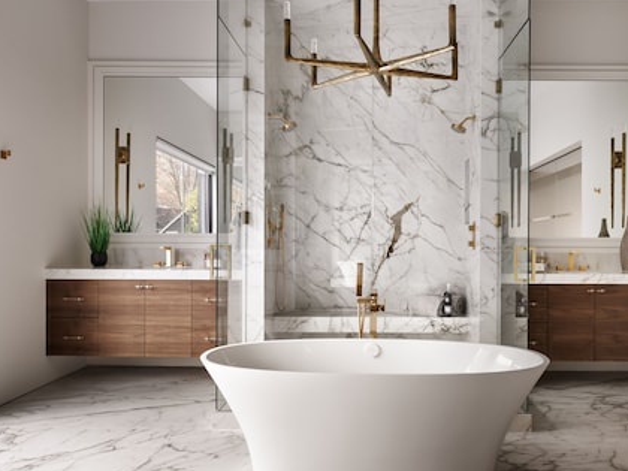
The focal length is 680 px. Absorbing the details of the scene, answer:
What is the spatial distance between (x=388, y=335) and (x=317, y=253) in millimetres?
965

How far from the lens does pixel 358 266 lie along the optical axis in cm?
445

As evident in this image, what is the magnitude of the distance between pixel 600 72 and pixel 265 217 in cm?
295

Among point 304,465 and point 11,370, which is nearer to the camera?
point 304,465

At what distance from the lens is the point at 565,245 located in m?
5.12

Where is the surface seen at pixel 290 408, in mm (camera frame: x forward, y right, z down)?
(2706, -90, 691)

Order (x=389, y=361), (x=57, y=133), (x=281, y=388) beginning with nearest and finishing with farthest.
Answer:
(x=281, y=388), (x=389, y=361), (x=57, y=133)

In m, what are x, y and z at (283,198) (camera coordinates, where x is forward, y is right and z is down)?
(4.74, -0.21, -0.26)

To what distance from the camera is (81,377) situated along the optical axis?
17.6 ft

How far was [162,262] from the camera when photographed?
546 centimetres

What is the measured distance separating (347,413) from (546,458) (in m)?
1.21

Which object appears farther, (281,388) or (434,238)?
(434,238)

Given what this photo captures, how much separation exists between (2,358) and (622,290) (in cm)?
415

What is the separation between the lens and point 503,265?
12.6ft

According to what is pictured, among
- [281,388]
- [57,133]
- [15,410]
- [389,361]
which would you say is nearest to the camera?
[281,388]

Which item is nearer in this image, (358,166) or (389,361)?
(389,361)

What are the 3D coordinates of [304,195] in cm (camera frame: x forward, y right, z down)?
(493, -7, -29)

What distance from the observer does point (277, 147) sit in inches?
184

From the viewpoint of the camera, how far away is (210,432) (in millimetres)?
3799

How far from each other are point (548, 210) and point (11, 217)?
378cm

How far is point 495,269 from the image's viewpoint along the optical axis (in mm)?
3897

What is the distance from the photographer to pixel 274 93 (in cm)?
451

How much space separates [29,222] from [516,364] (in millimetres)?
3393
